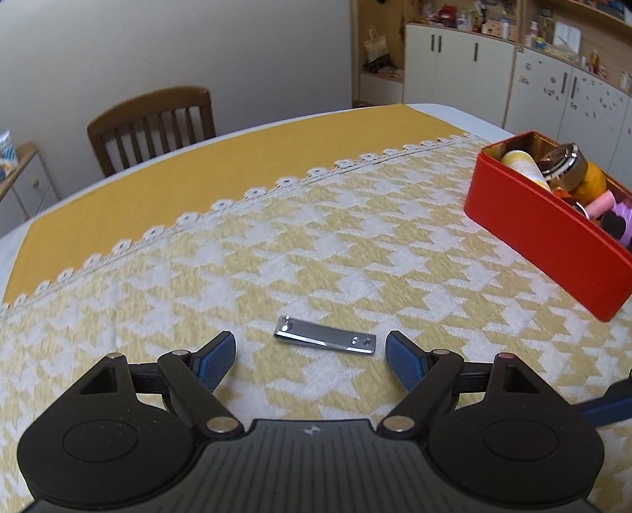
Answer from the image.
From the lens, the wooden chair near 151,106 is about 74.0 centimeters away.
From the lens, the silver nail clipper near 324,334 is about 16.4 centimeters away.
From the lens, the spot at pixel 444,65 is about 176.9 centimeters away.
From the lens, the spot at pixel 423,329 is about 16.8 centimeters away.
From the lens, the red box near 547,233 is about 18.1 centimeters away.
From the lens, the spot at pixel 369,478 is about 4.0 centimeters away.
